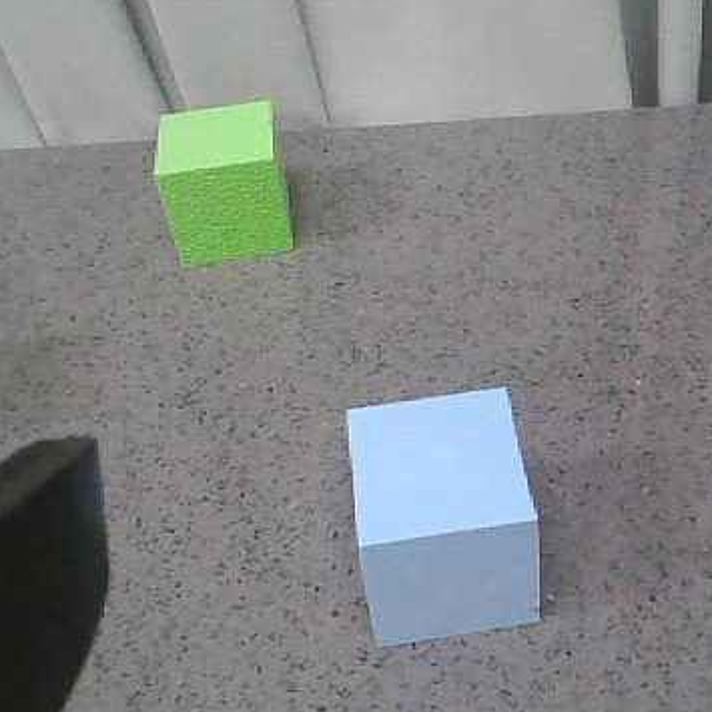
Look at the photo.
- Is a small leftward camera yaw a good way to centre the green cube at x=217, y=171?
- yes
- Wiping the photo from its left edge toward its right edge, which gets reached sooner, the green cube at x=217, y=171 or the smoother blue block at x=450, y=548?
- the green cube
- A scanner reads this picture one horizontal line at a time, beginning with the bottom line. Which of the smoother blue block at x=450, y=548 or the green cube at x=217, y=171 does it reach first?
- the smoother blue block
